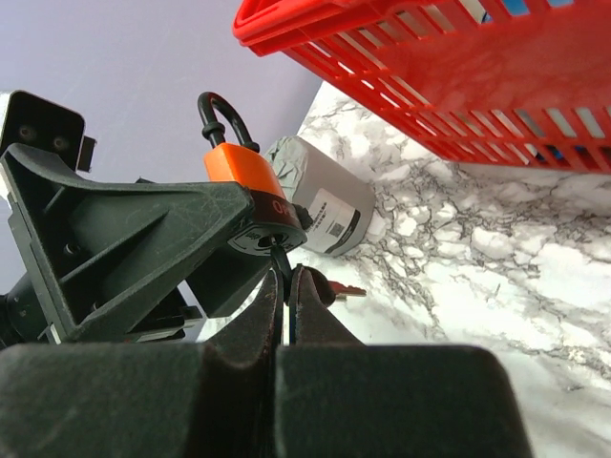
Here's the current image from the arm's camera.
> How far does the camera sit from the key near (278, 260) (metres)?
0.158 m
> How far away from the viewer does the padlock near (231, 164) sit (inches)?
5.8 in
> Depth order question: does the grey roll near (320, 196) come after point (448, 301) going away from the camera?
Yes
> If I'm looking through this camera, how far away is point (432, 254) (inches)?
14.1 in
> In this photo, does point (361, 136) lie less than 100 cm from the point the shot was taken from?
Yes
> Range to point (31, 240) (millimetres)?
150 mm
